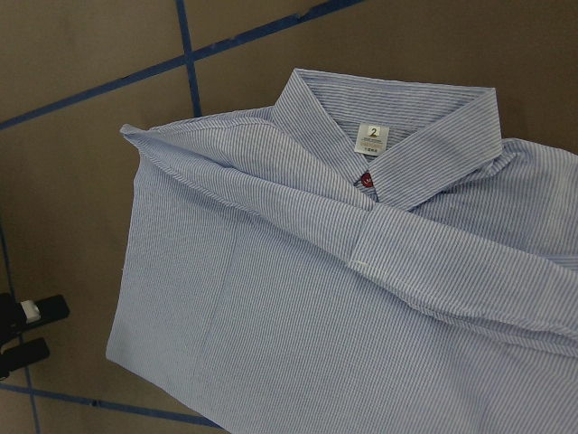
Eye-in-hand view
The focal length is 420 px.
What is the depth value of the point at <279, 73>?
a) 58.6 centimeters b) 24.7 centimeters c) 38.0 centimeters

c

Report the depth value at the point at <41, 60>.
a) 97.3 centimeters b) 53.1 centimeters c) 29.0 centimeters d) 178.1 centimeters

b

Find the distance between the point at <219, 299> and the camera.
a) 173.8 centimeters b) 354.7 centimeters c) 41.7 centimeters d) 85.2 centimeters

c

Which sits closer to the camera, the point at <343, 127> or the point at <157, 268>, in this frame?
a) the point at <157, 268> b) the point at <343, 127>

b

More than 41 centimeters between the camera and the point at <470, 237>?
a) Yes b) No

b

What's the distance between the point at <343, 127> and the point at <98, 119>?
a) 8.0 centimeters b) 12.5 centimeters c) 31.0 centimeters d) 19.7 centimeters

c

how far apart the point at <279, 73> and the point at <470, 237>
a) 8.1 centimeters b) 21.6 centimeters c) 13.2 centimeters

b

